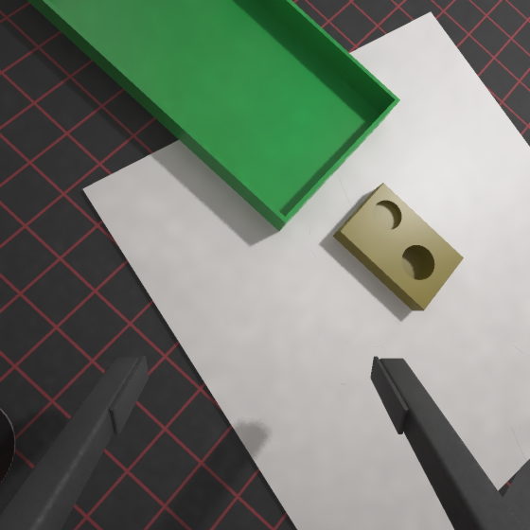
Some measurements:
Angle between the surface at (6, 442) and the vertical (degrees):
0
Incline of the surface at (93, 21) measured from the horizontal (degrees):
0
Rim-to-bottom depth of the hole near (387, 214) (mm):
4
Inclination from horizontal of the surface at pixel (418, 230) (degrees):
0
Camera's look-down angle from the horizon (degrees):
78
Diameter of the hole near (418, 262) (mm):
23
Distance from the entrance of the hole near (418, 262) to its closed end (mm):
11
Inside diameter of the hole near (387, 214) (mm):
20
